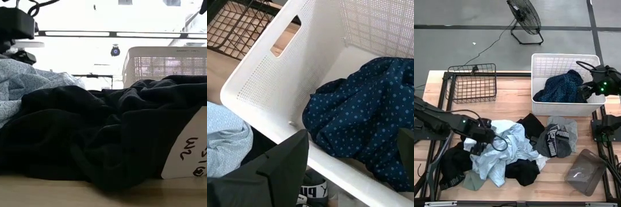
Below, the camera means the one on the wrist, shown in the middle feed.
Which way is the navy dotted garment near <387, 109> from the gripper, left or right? Right.
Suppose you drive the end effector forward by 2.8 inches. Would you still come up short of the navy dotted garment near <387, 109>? Yes.
